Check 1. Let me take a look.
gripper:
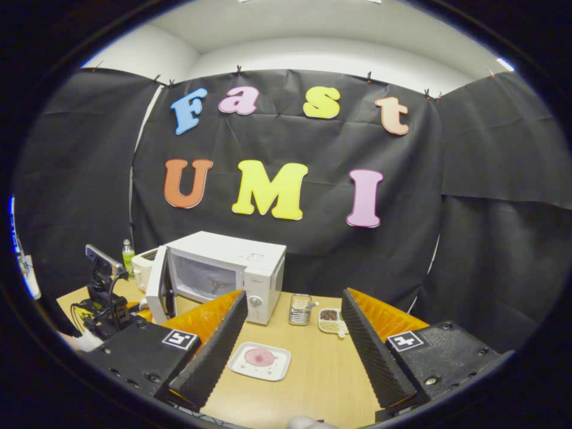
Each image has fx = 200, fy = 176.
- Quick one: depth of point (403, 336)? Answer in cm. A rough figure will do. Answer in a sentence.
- It's roughly 6 cm from the lens.
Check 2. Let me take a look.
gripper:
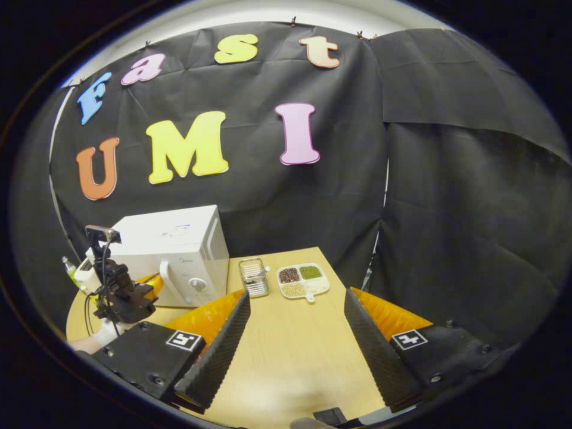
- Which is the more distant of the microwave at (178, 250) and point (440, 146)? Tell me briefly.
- point (440, 146)
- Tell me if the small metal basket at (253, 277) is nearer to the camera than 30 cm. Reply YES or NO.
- NO
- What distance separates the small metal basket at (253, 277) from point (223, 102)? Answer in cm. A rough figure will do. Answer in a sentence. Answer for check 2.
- I'd say 77 cm.
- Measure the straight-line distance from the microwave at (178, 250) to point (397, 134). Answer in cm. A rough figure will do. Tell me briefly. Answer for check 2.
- Approximately 100 cm.
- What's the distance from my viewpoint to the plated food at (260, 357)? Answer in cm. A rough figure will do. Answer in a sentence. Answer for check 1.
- It's about 38 cm away.
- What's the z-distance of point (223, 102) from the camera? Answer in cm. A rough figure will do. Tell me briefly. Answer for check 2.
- About 63 cm.
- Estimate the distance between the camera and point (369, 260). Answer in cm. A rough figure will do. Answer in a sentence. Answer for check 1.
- The camera is 88 cm from point (369, 260).
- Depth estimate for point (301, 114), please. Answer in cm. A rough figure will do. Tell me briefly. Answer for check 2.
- 70 cm, roughly.
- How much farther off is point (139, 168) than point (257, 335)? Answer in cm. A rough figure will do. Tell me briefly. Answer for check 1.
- Estimated 47 cm.
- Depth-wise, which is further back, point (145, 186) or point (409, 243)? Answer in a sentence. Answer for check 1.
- I think point (145, 186).
